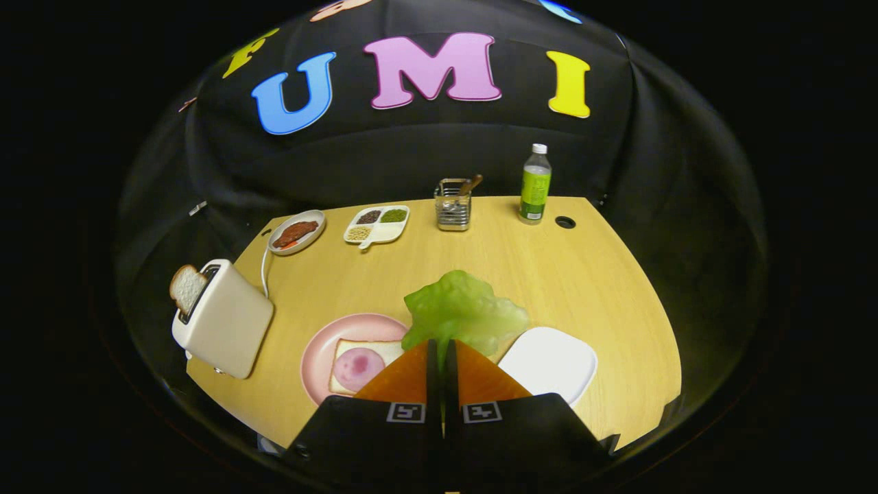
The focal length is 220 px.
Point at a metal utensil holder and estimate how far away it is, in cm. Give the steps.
Position in the image: (453, 204)
Edges: (435, 204), (470, 204)
Apparent size = 470 - 435 = 35 px
True size ~ 7.7 cm
Distance from the camera = focal length * true size / apparent size = 220 * 7.7 / 35 = 48.4 cm
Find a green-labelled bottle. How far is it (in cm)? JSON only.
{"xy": [534, 185], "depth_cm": 43.7}
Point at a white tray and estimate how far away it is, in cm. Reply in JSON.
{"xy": [552, 362], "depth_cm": 25.1}
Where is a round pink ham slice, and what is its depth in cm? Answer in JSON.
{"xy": [357, 368], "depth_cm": 23.8}
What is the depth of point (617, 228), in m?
0.748
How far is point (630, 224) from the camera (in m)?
0.669
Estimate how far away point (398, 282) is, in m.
0.415
